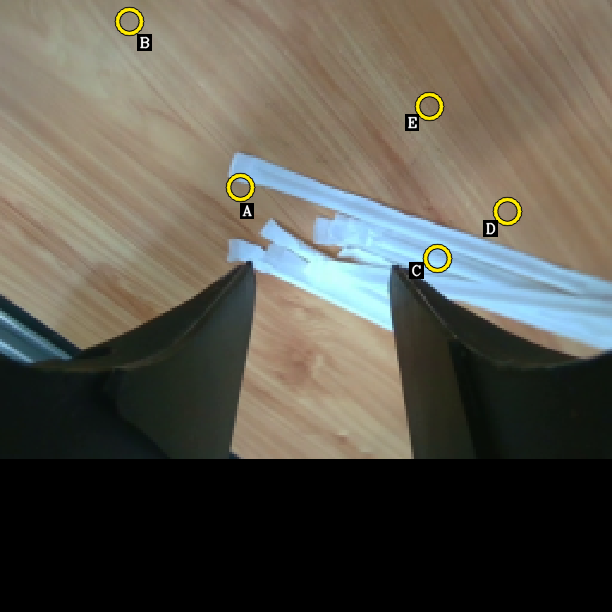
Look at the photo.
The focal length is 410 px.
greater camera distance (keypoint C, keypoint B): Keypoint C.
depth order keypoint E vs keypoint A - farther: Keypoint A.
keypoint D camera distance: 22 cm.
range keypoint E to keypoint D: 8 cm.
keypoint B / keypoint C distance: 20 cm.
